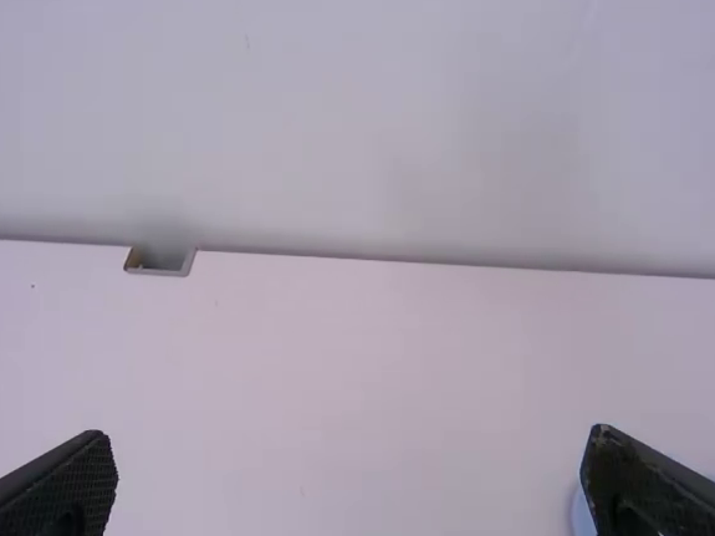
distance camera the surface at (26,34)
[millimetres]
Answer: 329
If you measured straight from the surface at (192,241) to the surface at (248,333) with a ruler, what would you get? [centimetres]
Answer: 13.5
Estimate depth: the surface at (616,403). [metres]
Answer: 0.381
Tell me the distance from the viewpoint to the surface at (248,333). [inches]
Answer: 16.4
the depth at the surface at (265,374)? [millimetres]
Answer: 393
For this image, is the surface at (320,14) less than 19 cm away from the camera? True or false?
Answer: False.
